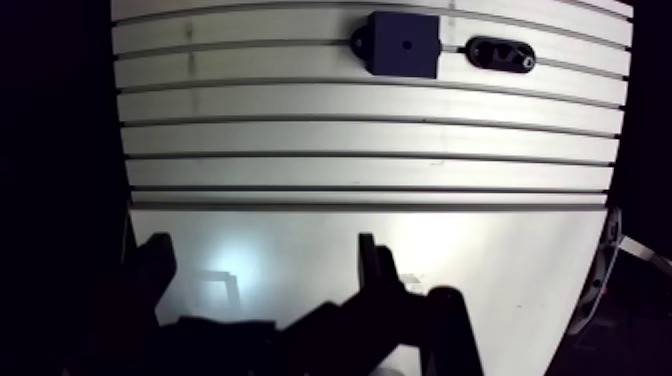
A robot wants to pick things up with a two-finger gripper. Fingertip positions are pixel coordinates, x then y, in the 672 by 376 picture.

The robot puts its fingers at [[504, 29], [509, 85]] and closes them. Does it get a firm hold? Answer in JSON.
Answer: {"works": true}

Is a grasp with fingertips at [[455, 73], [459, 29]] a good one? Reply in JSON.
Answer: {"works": false, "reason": "misses"}

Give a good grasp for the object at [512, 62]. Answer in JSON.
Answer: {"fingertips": [[501, 78], [503, 35]]}

